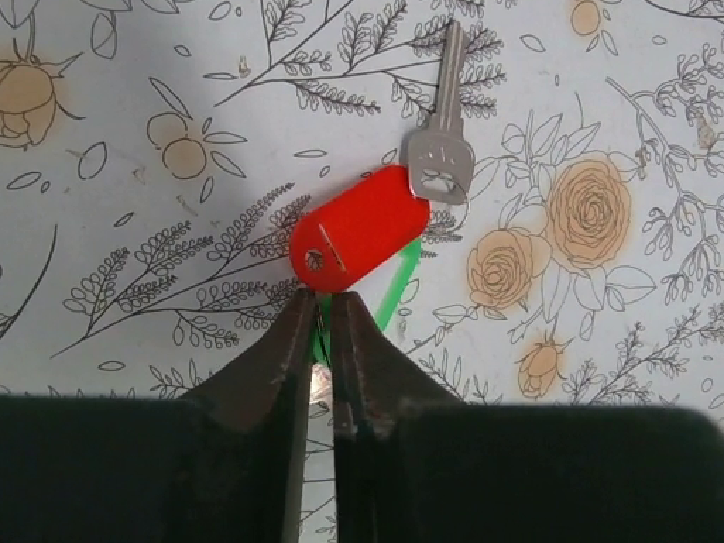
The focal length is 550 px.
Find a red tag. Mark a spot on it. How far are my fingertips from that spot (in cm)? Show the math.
Where the fingertips would meet: at (319, 306), depth ≈ 14.9 cm
Red tag: at (366, 223), depth ≈ 14.3 cm
Ahead = object depth - fingertip depth = 14.3 - 14.9 = -0.6 cm
Right of the fingertips ≈ 1.2 cm
Down from the fingertips ≈ -2.2 cm
Straight-line distance = √(ahead² + right² + down²) = √((-0.6)² + 1.2² + (-2.2)²) = 2.6 cm
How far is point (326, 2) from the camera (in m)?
0.15
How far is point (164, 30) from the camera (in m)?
0.13
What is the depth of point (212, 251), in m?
0.14
